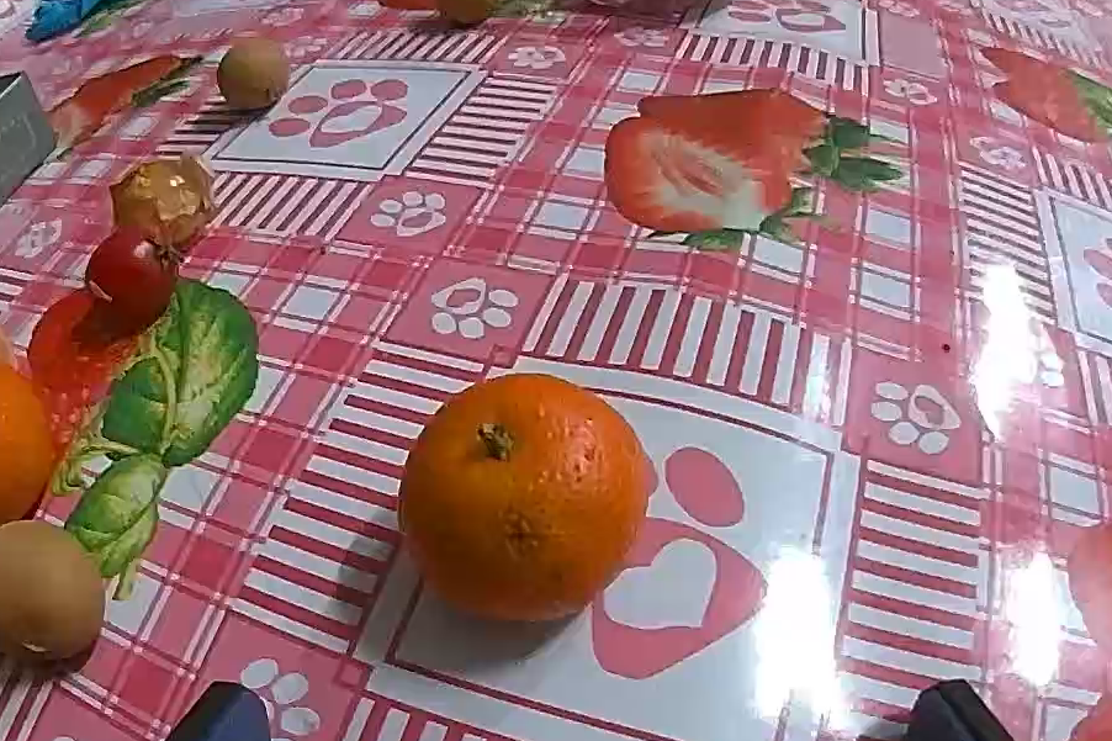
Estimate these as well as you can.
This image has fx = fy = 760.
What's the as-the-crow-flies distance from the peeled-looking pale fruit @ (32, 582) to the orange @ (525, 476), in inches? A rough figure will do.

Around 3in

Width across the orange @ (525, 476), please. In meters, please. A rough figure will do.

Around 0.03m

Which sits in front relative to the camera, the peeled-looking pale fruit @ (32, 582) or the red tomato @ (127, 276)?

The peeled-looking pale fruit

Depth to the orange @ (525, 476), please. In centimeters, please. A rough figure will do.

Around 10cm

